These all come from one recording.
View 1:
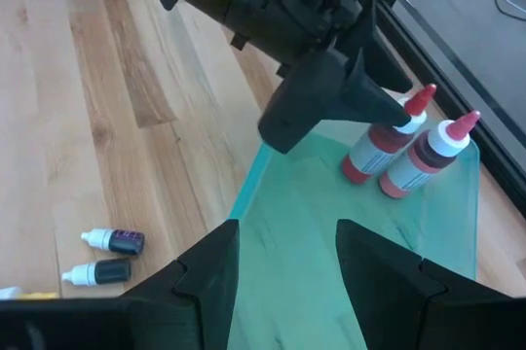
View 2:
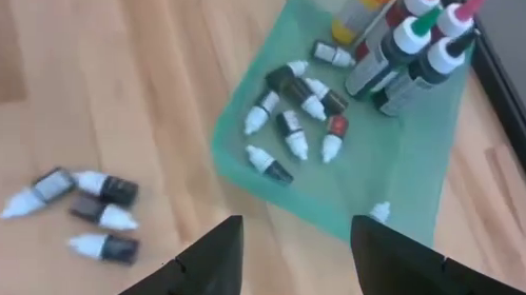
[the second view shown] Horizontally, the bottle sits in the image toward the right.
